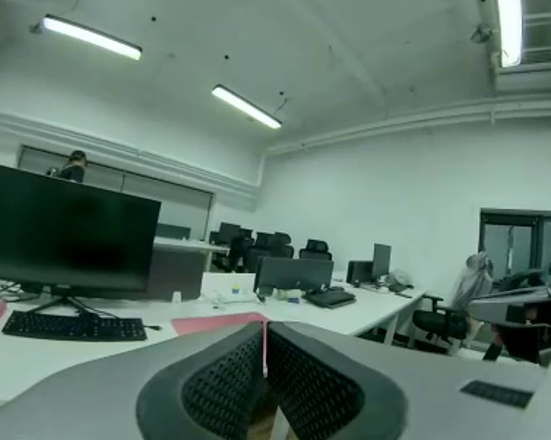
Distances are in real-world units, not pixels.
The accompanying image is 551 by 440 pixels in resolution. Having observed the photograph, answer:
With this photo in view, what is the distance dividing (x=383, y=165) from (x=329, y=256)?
153.4 cm

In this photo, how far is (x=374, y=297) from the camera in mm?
1706

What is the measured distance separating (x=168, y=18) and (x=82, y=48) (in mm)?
1539

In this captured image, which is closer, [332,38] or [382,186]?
[332,38]

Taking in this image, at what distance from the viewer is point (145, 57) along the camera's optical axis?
2.400m

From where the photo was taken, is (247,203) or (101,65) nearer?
(101,65)

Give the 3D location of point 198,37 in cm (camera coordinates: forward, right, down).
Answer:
(213.4, -93.1, -226.2)

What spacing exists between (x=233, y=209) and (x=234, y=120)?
72.24 inches

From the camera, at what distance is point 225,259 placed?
3.711 meters

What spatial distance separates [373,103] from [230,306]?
137.25 inches

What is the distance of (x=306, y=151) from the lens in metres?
4.014

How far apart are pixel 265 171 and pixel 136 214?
13.573ft

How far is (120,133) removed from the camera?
2833 millimetres

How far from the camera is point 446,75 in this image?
2085 mm

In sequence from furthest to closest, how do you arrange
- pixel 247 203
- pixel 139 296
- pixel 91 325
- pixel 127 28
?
pixel 247 203 → pixel 127 28 → pixel 139 296 → pixel 91 325

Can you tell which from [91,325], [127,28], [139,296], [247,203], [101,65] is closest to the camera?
[91,325]

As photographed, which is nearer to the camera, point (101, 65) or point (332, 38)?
point (332, 38)

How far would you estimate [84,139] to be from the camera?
7.486ft

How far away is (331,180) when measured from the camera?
3.553 m

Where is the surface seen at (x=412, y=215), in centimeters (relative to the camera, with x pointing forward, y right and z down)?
(263.2, 179.0, -4.9)

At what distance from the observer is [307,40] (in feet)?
6.921

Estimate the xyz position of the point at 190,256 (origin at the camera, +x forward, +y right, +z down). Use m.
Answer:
(0.984, -0.397, 0.174)

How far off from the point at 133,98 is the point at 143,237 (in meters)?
3.451
